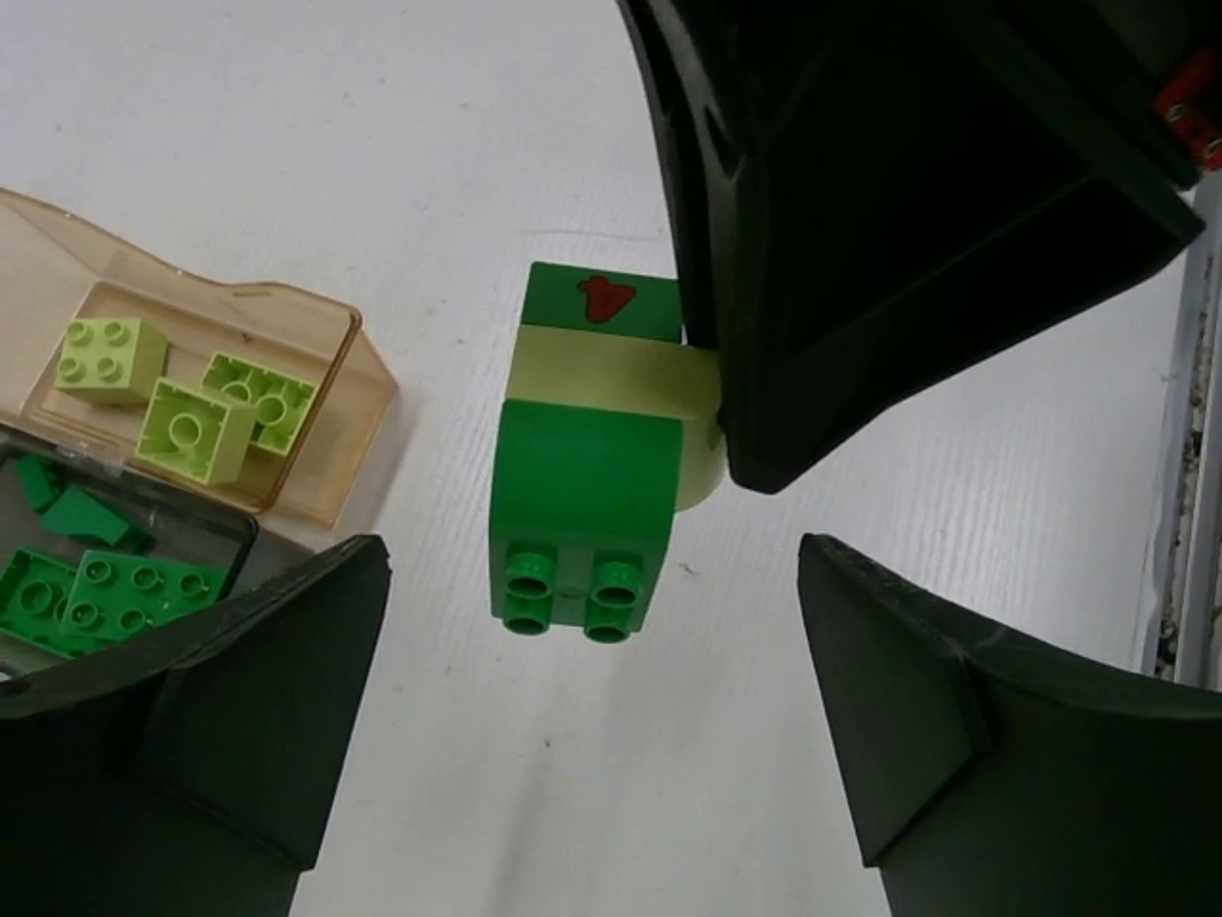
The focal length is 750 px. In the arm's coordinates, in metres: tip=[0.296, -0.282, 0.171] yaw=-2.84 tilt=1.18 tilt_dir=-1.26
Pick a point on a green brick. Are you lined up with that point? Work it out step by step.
Green brick: at (111, 358)
Going straight down, the gripper lands at: (587, 550)
Gap right in the image ≈ -0.201 m
Gap up in the image ≈ 0.103 m
Image right, in the arm's axes = (cos(yaw), sin(yaw)) = (cos(-2.84), sin(-2.84)) = (-0.955, -0.297)
Image up, in the arm's axes = (-sin(yaw), cos(yaw)) = (0.297, -0.955)
Move = gap right * image right + gap up * image up = -0.201 * (-0.955, -0.297) + 0.103 * (0.297, -0.955) = (0.223, -0.039) m
New position = tip + move = (0.296, -0.282) + (0.223, -0.039) = (0.519, -0.321) m
Distance to move = sqrt(0.223^2 + (-0.039)^2) = 0.226 m
Lined up (within 0.02 m)? 0.226 >= 0.02, so no
